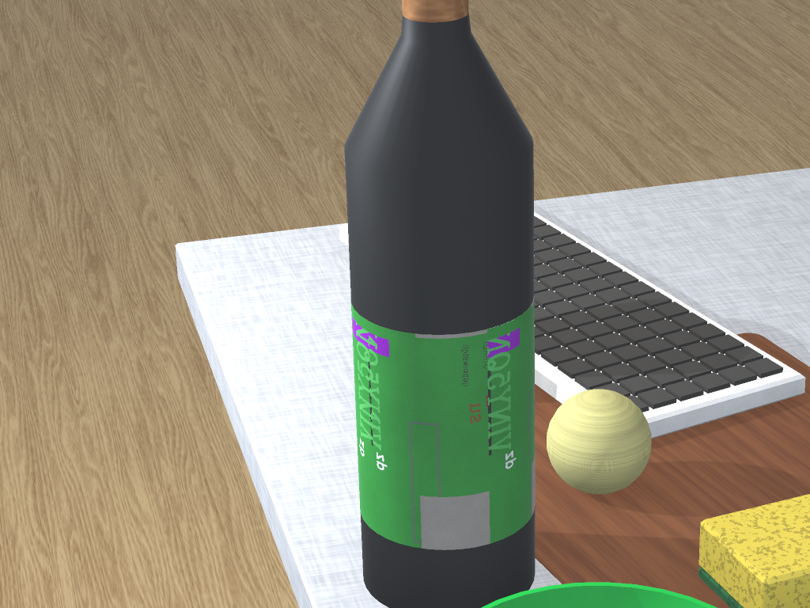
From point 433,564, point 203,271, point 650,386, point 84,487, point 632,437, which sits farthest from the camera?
point 84,487

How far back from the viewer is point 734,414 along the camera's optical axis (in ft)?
3.937

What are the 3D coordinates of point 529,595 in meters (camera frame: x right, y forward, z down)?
(0.057, 0.938, 0.133)

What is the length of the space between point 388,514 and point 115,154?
3060 mm

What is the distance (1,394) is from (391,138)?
7.289 feet

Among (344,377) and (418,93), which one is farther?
(344,377)

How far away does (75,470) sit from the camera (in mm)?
2835

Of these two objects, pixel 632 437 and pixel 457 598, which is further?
pixel 632 437

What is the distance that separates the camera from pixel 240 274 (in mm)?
1409

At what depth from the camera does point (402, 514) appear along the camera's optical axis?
39.16 inches

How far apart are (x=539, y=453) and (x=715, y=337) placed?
0.162 meters

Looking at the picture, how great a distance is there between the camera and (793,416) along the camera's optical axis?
3.921 ft

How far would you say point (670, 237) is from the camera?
4.743 feet

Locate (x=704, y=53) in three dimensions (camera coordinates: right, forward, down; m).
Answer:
(0.649, 4.459, -0.542)

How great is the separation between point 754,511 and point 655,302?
293mm

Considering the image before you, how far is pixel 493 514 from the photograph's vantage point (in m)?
0.994

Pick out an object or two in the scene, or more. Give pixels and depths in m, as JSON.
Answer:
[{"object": "bottle", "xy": [443, 321], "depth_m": 0.946}]

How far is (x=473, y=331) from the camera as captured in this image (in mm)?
950
